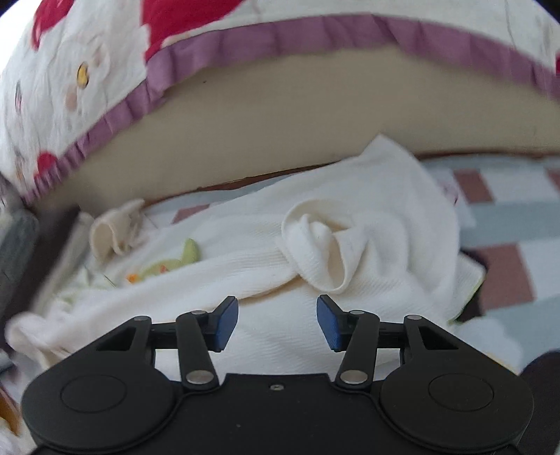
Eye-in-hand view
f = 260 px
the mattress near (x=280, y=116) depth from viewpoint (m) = 0.309
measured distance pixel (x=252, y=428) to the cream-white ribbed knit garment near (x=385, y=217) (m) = 0.241
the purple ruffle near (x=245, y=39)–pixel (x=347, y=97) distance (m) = 0.137
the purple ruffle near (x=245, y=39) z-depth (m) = 0.205
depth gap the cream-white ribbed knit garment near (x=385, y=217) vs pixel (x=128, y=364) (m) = 0.186
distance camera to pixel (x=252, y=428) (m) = 0.042
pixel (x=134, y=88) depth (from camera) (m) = 0.286
